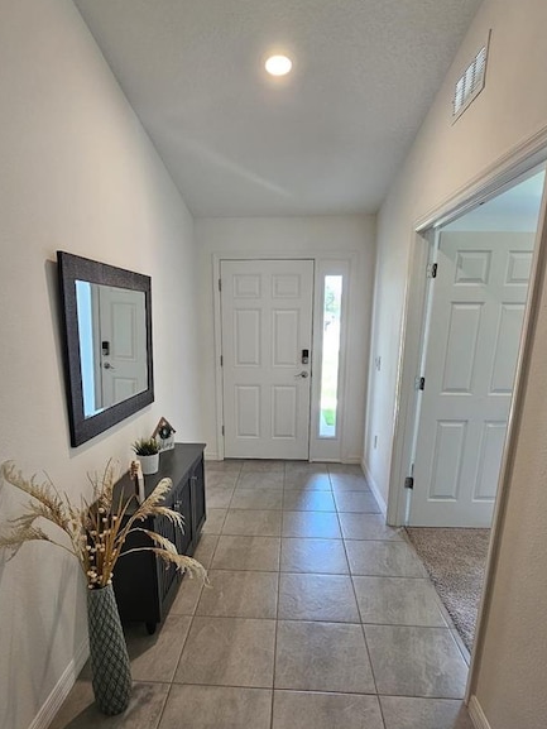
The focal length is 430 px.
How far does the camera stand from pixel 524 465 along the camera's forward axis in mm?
1336

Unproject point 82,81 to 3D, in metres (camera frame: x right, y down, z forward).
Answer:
(-0.78, -1.11, 1.88)

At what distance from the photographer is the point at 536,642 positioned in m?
1.17

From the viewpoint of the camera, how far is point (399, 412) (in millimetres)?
2943

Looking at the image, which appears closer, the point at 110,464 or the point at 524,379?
the point at 524,379

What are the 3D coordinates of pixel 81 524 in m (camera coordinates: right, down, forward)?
(-0.69, 0.58, 1.43)

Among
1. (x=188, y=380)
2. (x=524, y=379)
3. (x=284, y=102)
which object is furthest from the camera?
(x=188, y=380)

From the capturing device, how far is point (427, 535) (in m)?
2.85

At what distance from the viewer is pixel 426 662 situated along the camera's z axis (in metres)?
1.72

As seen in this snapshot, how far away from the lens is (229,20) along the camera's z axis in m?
1.94

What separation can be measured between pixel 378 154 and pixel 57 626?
3.17 meters

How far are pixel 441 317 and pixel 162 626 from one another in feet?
7.90

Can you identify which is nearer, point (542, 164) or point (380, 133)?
point (542, 164)

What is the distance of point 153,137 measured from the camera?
9.26ft

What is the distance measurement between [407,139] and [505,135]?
4.44 ft

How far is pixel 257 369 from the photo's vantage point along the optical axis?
4.33 m

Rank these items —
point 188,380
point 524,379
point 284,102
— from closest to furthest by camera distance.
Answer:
point 524,379, point 284,102, point 188,380

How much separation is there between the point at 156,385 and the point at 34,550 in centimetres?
153

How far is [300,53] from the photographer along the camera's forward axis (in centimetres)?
213

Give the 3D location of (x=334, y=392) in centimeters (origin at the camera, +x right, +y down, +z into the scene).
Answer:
(60, 32, 433)

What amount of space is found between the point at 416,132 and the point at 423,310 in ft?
3.38

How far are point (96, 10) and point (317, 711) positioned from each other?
284 centimetres

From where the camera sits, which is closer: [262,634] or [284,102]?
[262,634]
